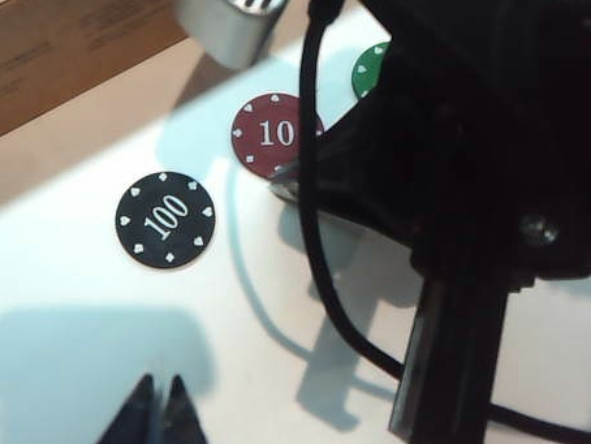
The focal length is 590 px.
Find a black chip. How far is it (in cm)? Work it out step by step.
Location: (167, 210)
Edge pixels: (116, 220), (214, 220)
Size in the image = 214 - 116 = 98 px
True size ≈ 3.7 cm
Depth = focal length × true size / size in the image = 590 × 3.7 / 98 = 22.3 cm
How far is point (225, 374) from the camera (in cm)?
20.7
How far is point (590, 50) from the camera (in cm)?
11.4
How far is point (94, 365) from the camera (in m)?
0.207
